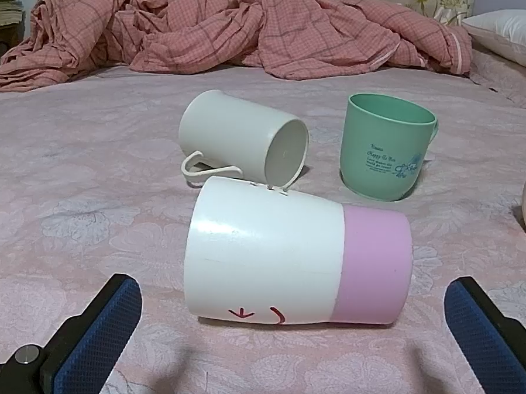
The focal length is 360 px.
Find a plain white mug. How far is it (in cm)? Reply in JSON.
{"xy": [241, 138], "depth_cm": 31.7}
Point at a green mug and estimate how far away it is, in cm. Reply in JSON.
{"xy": [387, 132], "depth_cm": 30.8}
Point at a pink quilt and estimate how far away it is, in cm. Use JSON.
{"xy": [202, 24], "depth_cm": 90.3}
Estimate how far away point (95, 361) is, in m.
0.072
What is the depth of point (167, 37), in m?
0.907
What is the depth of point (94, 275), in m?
0.198
